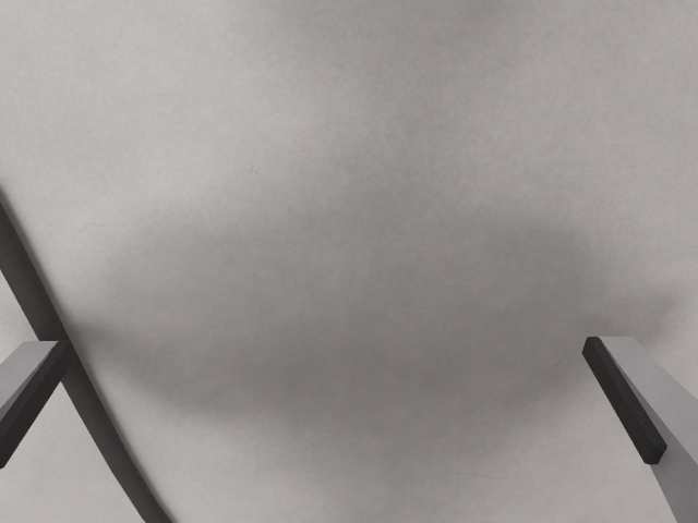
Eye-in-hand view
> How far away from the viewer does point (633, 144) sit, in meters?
0.083 m.
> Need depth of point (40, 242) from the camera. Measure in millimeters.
89 mm.
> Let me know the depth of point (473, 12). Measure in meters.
0.071 m.
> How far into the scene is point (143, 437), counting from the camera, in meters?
0.119 m.
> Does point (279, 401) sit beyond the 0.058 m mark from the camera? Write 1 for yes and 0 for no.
1
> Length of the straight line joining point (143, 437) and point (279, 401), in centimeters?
3.5 cm.
